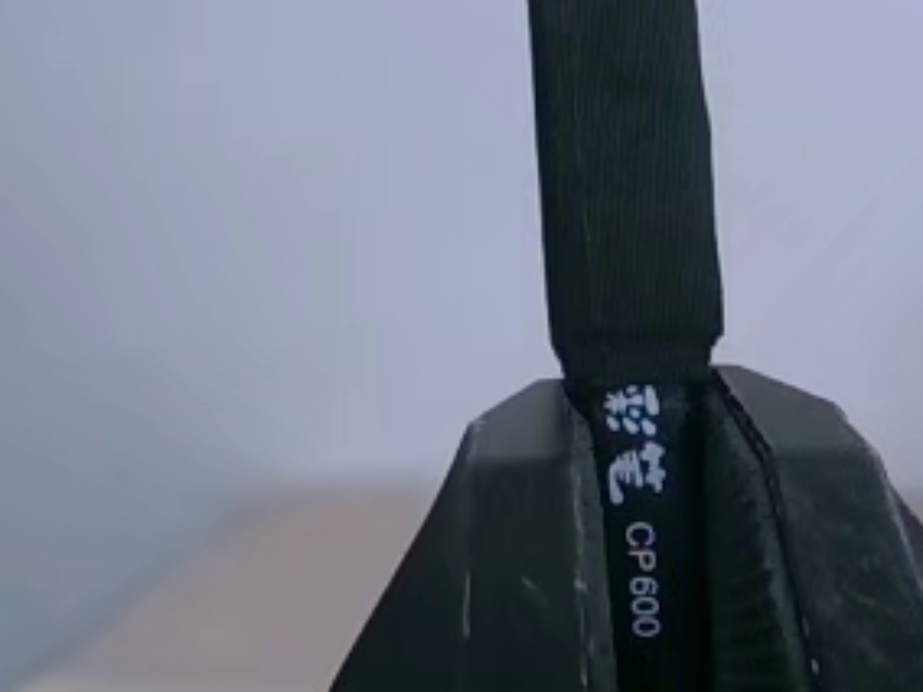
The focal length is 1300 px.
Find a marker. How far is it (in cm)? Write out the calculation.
Position in the image: (634, 285)
Edge pixels: (552, 315), (718, 302)
Apparent size = sqrt((718 - 552)**2 + (315 - 302)**2) = 167 px
Physical size ~ 1.2 cm
Distance from the camera = focal length * physical size / apparent size = 1300 * 1.2 / 167 = 9.3 cm
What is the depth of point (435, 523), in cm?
8.2
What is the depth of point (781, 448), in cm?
8.3
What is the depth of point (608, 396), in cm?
9.5
